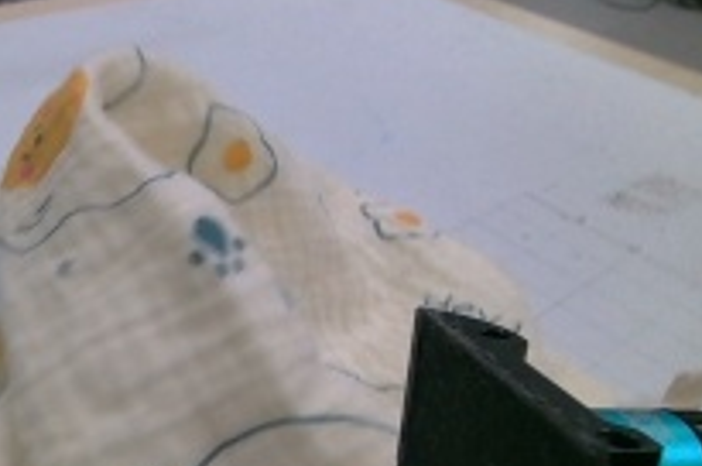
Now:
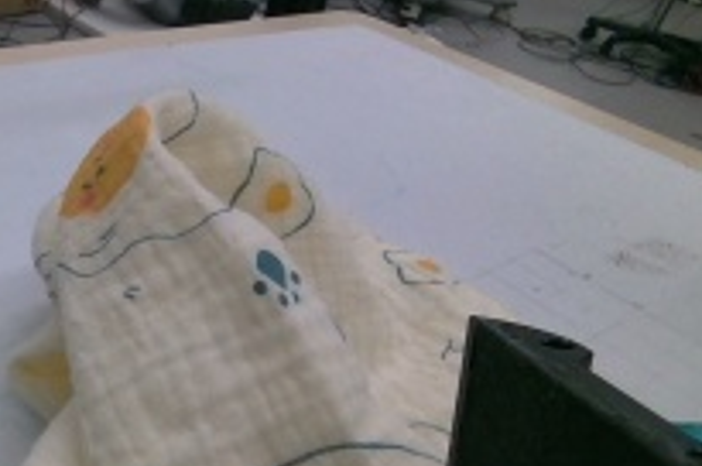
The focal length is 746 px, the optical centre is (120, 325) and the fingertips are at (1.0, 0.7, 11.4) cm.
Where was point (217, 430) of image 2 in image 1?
[153, 409]
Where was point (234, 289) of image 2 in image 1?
[170, 260]
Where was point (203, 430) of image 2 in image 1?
[138, 410]
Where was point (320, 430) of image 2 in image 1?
[261, 405]
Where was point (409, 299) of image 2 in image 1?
[386, 255]
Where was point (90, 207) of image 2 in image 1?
[29, 178]
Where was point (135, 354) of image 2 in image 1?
[68, 333]
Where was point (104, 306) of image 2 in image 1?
[38, 283]
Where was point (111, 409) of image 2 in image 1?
[43, 392]
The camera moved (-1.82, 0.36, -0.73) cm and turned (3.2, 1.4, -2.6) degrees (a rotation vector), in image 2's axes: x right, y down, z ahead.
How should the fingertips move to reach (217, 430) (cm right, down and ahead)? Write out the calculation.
Match in image 1: (153, 409)
Lens distortion: small
Without the rotation = (153, 409) rotated by (-3.2, -1.4, 2.6) degrees = (130, 452)
Disparity in x = 130 - 217 = -87 px
Pixels from centre = 130 - 120 = 10 px
Depth = (focal length * move right - pixels from centre * move ahead) / disparity = (746 * (-1.82) - 10 * (-0.73)) / (-87) = (-1357.72 - (-7.3)) / (-87) = -1350.42 / (-87) = 15.5 cm
Right of the camera = (x - centre x) * depth / focal length = (217 - 120) * 15.5 / 746 = 2.0 cm
Down from the camera = (y - centre y) * depth / focal length = (430 - 325) * 15.5 / 746 = 2.2 cm
From the fingertips = (right, down, depth) - fingertips = (2.0, 2.2, 15.5) - (1.0, 0.7, 11.4) = (1.0, 1.5, 4.1) cm
Between the fingers? no
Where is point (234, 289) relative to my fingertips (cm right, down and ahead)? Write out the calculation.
Match in image 1: (170, 260)
Lens distortion: small
Without the rotation = (170, 260) rotated by (-3.2, -1.4, 2.6) degrees = (154, 304)
Disparity in x = 154 - 234 = -80 px
Pixels from centre = 154 - 120 = 34 px
Depth = (focal length * move right - pixels from centre * move ahead) / disparity = (746 * (-1.82) - 34 * (-0.73)) / (-80) = (-1357.72 - (-24.82)) / (-80) = -1332.9 / (-80) = 16.7 cm
Right of the camera = (x - centre x) * depth / focal length = (234 - 120) * 16.7 / 746 = 2.6 cm
Down from the camera = (y - centre y) * depth / focal length = (289 - 325) * 16.7 / 746 = -0.8 cm
From the fingertips = (right, down, depth) - fingertips = (2.6, -0.8, 16.7) - (1.0, 0.7, 11.4) = (1.6, -1.5, 5.3) cm
Between the fingers? no
